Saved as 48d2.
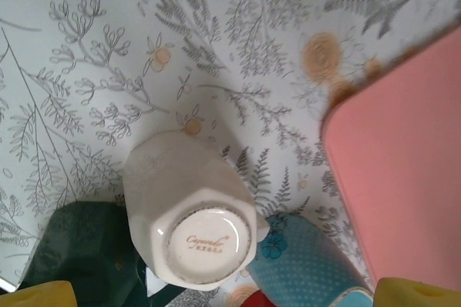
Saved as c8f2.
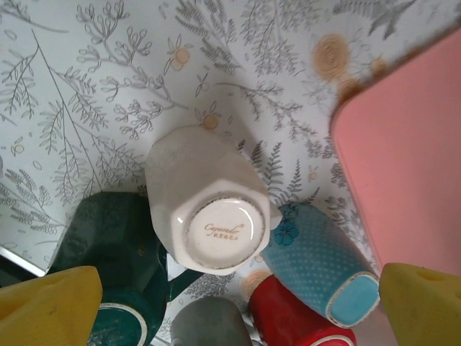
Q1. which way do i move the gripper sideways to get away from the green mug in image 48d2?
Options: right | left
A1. right

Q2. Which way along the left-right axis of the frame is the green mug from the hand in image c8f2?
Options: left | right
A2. left

